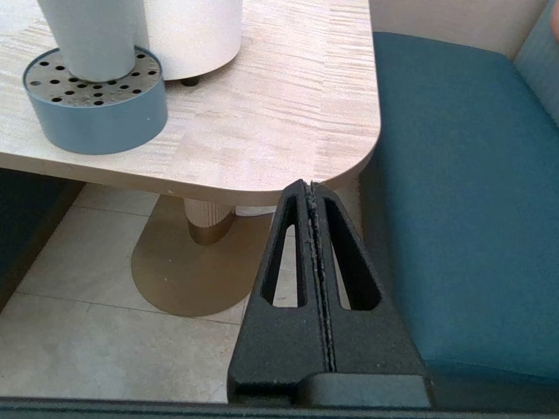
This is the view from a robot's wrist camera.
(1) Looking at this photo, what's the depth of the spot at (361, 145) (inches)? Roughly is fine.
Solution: 15 inches from the camera.
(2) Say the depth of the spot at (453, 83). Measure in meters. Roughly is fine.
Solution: About 1.12 meters from the camera.
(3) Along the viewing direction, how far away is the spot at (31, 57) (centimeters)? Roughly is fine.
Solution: Approximately 43 centimeters.
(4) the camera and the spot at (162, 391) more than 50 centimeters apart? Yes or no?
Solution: Yes
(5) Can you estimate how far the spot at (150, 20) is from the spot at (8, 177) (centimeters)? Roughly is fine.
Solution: Around 73 centimeters, point to point.
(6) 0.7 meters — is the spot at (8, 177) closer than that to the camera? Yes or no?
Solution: No
